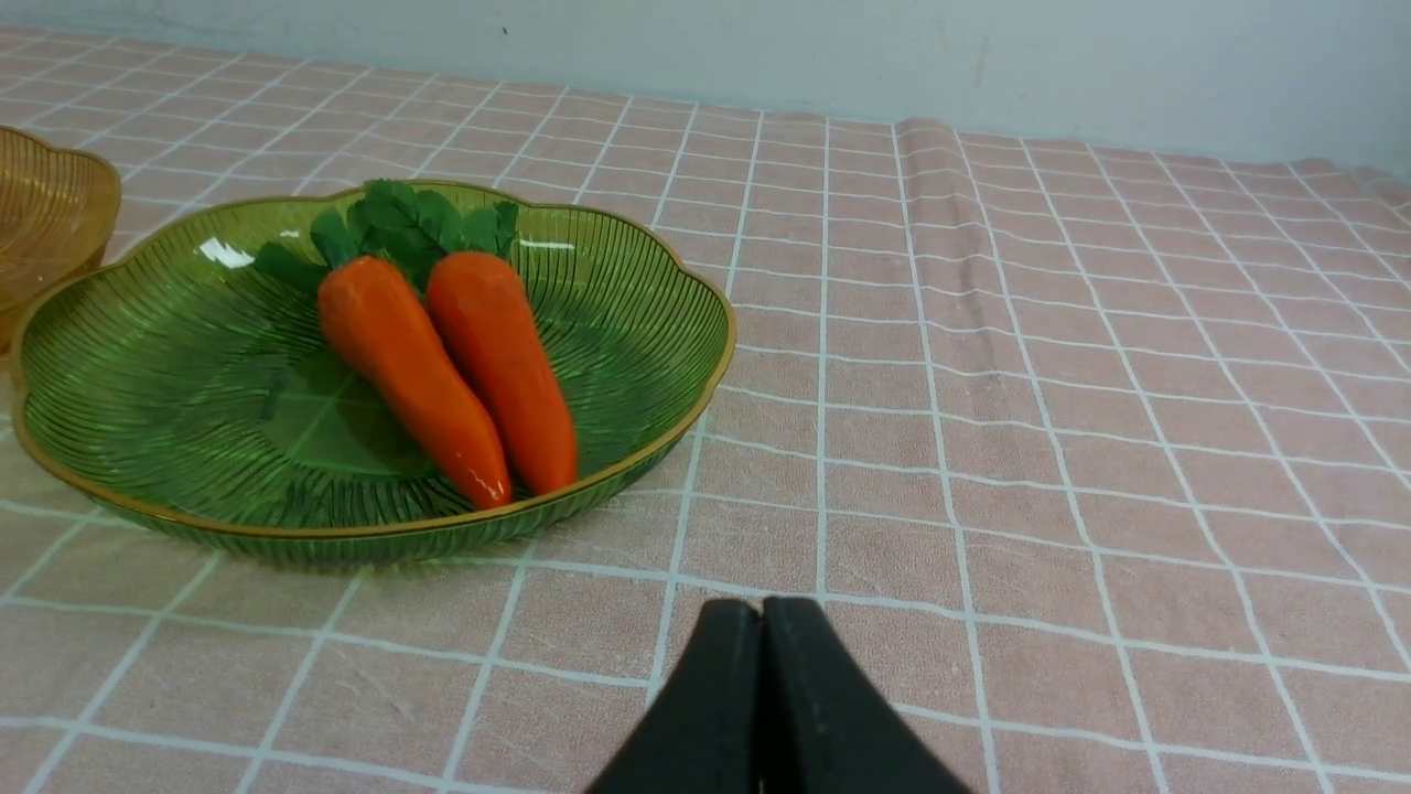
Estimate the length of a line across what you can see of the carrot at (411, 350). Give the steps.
True size ≈ 3.0 cm
Edge pixels: (374, 385), (435, 330)
Apparent size = √((435 − 374)² + (385 − 330)²) = 82 px
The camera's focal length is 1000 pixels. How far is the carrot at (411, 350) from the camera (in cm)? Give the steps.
Distance = focal length × true size ÷ apparent size = 1000 × 3.0 ÷ 82 = 36.6 cm
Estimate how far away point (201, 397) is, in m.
0.384
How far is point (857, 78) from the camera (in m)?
0.719
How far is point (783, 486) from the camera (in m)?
0.373
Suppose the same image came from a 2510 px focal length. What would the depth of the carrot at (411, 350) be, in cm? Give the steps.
Distance = focal length × true size ÷ apparent size = 2510 × 3.0 ÷ 82 = 91.8 cm
